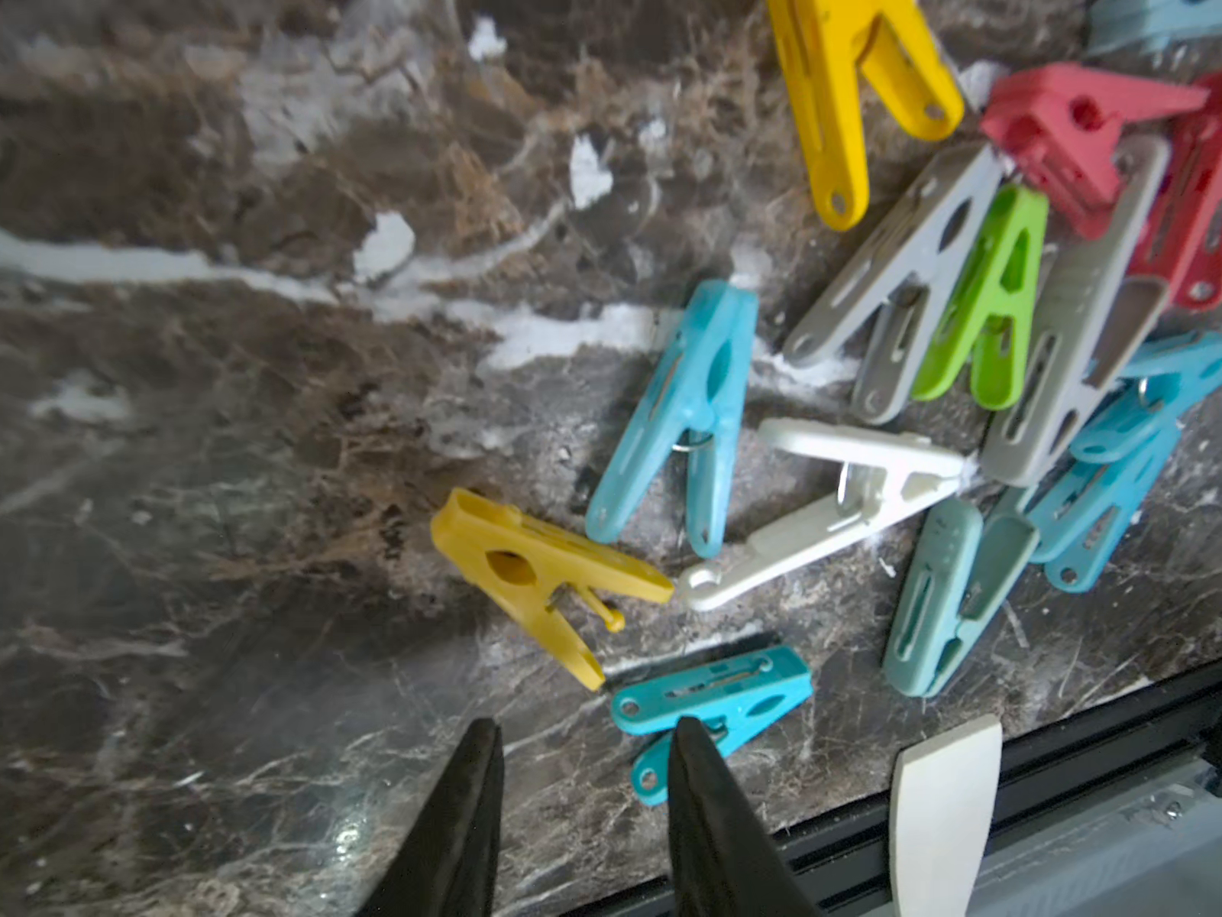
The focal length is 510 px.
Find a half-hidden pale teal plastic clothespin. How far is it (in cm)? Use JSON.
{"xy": [968, 562], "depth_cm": 14.1}
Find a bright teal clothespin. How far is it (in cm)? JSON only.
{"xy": [1182, 367], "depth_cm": 14.6}
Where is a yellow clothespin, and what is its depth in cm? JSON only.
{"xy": [836, 36], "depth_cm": 8.9}
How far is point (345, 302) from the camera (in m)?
0.090
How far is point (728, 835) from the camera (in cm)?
6.8
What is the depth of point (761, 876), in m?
0.062
